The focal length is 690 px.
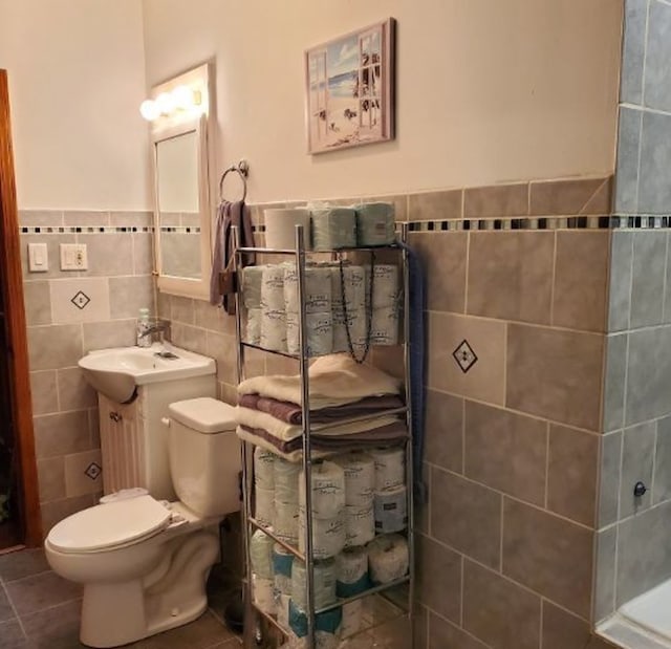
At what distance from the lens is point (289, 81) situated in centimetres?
218

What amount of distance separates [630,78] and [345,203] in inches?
34.3

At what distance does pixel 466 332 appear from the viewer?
65.7 inches

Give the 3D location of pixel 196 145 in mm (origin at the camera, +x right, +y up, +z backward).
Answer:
(-543, 701, -2717)

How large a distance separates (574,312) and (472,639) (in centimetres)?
88

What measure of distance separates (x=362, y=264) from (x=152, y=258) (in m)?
1.63

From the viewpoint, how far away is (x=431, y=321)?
5.79 ft

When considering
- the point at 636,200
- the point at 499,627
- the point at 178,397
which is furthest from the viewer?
the point at 178,397

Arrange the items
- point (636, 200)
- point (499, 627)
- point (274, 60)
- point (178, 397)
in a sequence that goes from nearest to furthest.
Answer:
point (636, 200) → point (499, 627) → point (274, 60) → point (178, 397)

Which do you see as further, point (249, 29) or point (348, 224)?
point (249, 29)

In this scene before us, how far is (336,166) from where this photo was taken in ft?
6.70

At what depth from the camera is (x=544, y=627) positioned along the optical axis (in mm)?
1543

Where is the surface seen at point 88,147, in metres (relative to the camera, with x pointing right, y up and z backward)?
(-1.06, 0.76, -2.98)

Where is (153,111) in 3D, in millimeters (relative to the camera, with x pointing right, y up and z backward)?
(-757, 886, -2893)

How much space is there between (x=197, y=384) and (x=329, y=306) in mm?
1215

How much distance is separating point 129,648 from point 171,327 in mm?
1315

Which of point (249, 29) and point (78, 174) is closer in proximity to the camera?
point (249, 29)

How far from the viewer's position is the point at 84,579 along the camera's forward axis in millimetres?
2248

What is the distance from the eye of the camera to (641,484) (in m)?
1.51

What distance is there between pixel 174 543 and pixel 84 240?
136 centimetres

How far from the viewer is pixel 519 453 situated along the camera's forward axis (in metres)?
1.57

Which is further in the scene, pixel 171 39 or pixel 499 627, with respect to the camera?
pixel 171 39

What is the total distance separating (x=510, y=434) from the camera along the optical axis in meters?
1.58
